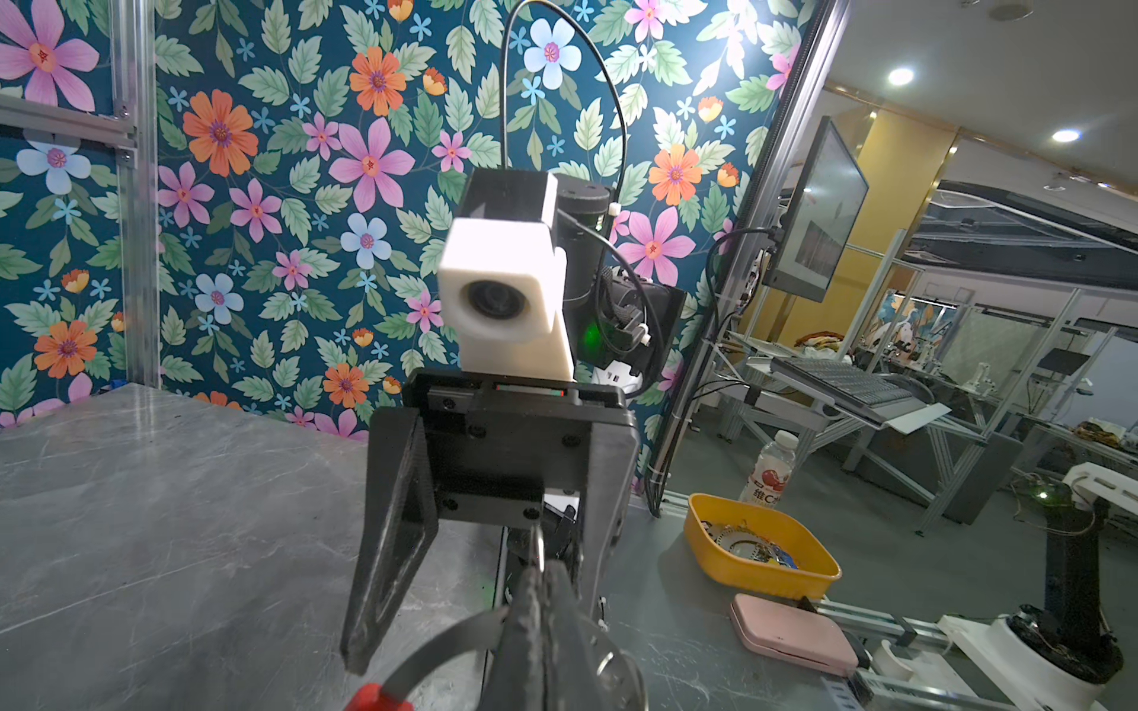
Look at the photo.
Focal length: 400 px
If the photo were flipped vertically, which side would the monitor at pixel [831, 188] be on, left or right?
right

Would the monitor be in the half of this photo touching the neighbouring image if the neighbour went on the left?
no

